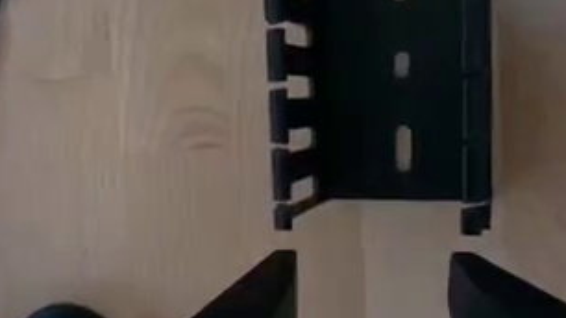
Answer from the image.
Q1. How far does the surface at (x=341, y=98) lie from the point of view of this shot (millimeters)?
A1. Approx. 182mm

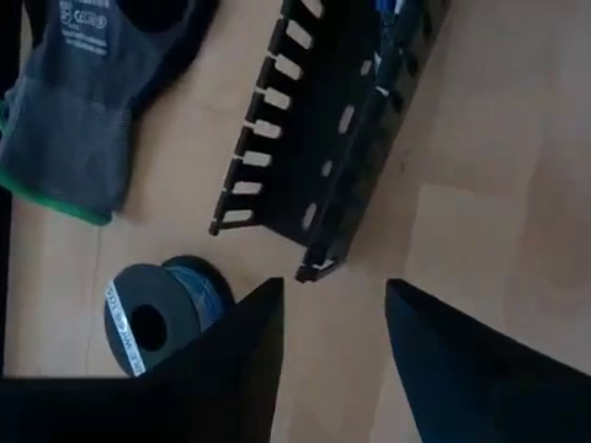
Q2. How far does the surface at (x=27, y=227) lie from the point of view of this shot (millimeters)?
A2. Approx. 305mm

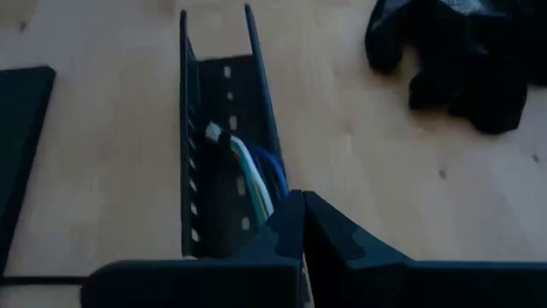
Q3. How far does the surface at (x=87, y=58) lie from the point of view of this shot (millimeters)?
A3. Approx. 233mm

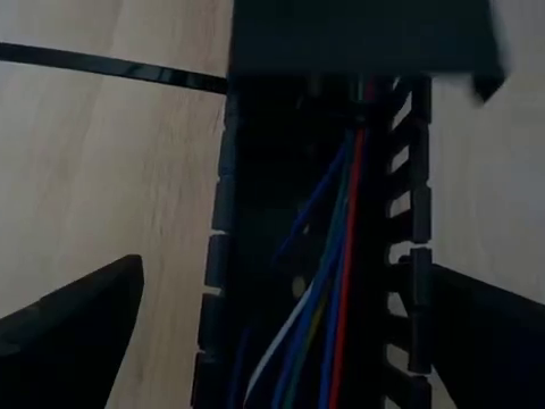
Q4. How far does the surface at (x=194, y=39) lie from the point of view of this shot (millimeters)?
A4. Approx. 150mm

